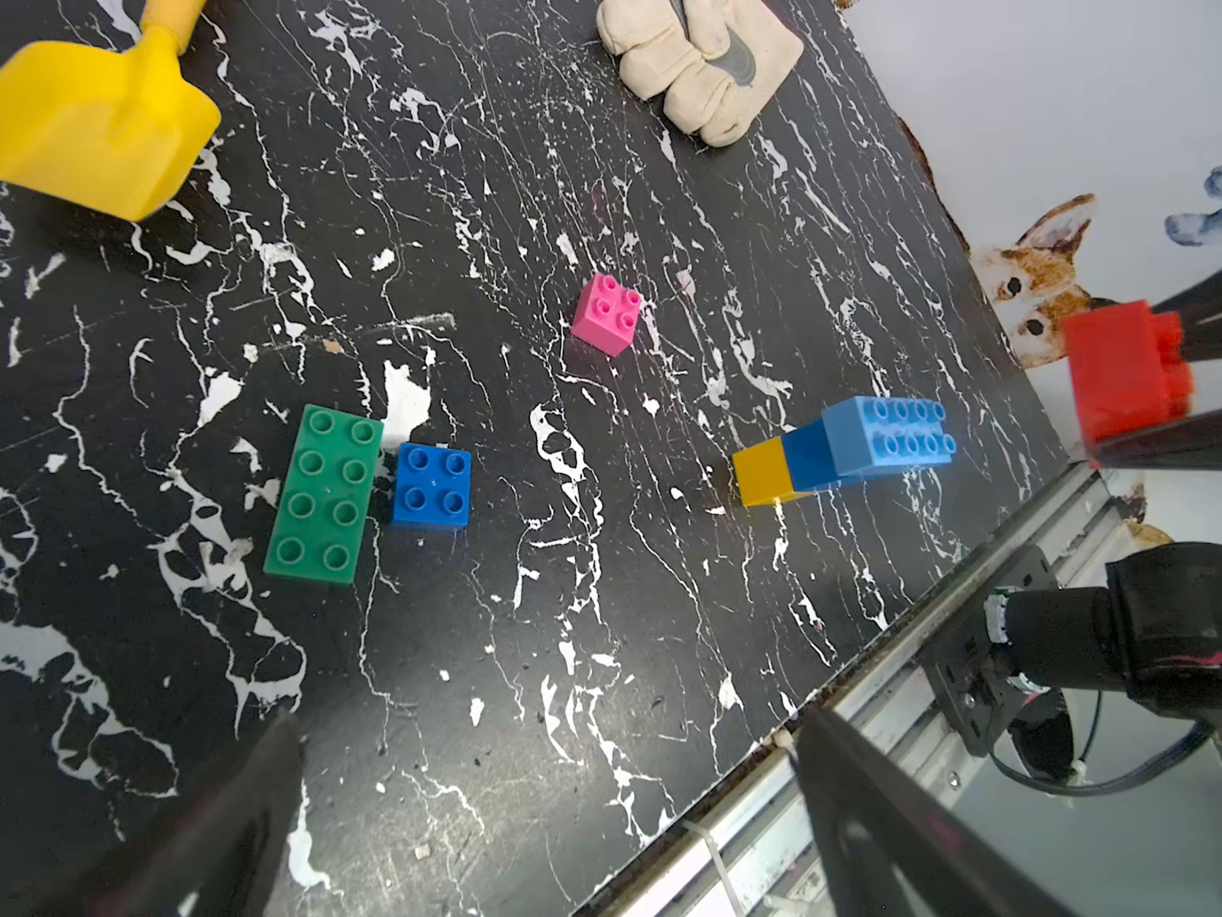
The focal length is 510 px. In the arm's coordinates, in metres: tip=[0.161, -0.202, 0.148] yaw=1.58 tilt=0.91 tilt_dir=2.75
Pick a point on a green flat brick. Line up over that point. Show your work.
Green flat brick: at (324, 492)
Where the gripper would land: (405, 689)
Offset right in the picture ≈ -0.041 m
Offset up in the picture ≈ 0.068 m
Picture right, in the arm's axes = (cos(yaw), sin(yaw)) = (cos(1.58), sin(1.58)) = (-0.009, 1.000)
Picture up, in the arm's axes = (-sin(yaw), cos(yaw)) = (-1.000, -0.009)
Move = offset right · picture right + offset up · picture up = -0.041 · (-0.009, 1.000) + 0.068 · (-1.000, -0.009) = (-0.068, -0.042) m
Goal = tip + move = (0.161, -0.202) + (-0.068, -0.042) = (0.093, -0.244) m
Distance to move = √((-0.068)² + (-0.042)²) = 0.080 m
Lined up already (within 0.02 m)? 0.080 ≥ 0.02, so no
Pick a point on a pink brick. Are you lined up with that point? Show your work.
Pink brick: at (607, 312)
Where the gripper would land: (405, 689)
Offset right in the picture ≈ 0.088 m
Offset up in the picture ≈ 0.177 m
Picture right, in the arm's axes = (cos(yaw), sin(yaw)) = (cos(1.58), sin(1.58)) = (-0.009, 1.000)
Picture up, in the arm's axes = (-sin(yaw), cos(yaw)) = (-1.000, -0.009)
Move = offset right · picture right + offset up · picture up = 0.088 · (-0.009, 1.000) + 0.177 · (-1.000, -0.009) = (-0.178, 0.086) m
Goal = tip + move = (0.161, -0.202) + (-0.178, 0.086) = (-0.017, -0.116) m
Distance to move = √((-0.178)² + 0.086²) = 0.198 m
Lined up (within 0.02 m)? 0.198 ≥ 0.02, so no
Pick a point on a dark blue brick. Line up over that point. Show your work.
Dark blue brick: at (431, 484)
Where the gripper would land: (405, 689)
Offset right in the picture ≈ 0.000 m
Offset up in the picture ≈ 0.076 m
Picture right, in the arm's axes = (cos(yaw), sin(yaw)) = (cos(1.58), sin(1.58)) = (-0.009, 1.000)
Picture up, in the arm's axes = (-sin(yaw), cos(yaw)) = (-1.000, -0.009)
Move = offset right · picture right + offset up · picture up = 0.000 · (-0.009, 1.000) + 0.076 · (-1.000, -0.009) = (-0.076, -0.001) m
Goal = tip + move = (0.161, -0.202) + (-0.076, -0.001) = (0.085, -0.203) m
Distance to move = √((-0.076)² + (-0.001)²) = 0.076 m
Lined up already (within 0.02 m)? 0.076 ≥ 0.02, so no
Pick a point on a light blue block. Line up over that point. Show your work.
Light blue block: at (841, 449)
Where the gripper would land: (405, 689)
Offset right in the picture ≈ 0.177 m
Offset up in the picture ≈ 0.096 m
Picture right, in the arm's axes = (cos(yaw), sin(yaw)) = (cos(1.58), sin(1.58)) = (-0.009, 1.000)
Picture up, in the arm's axes = (-sin(yaw), cos(yaw)) = (-1.000, -0.009)
Move = offset right · picture right + offset up · picture up = 0.177 · (-0.009, 1.000) + 0.096 · (-1.000, -0.009) = (-0.098, 0.176) m
Goal = tip + move = (0.161, -0.202) + (-0.098, 0.176) = (0.063, -0.026) m
Distance to move = √((-0.098)² + 0.176²) = 0.201 m
Lined up already (within 0.02 m)? 0.201 ≥ 0.02, so no
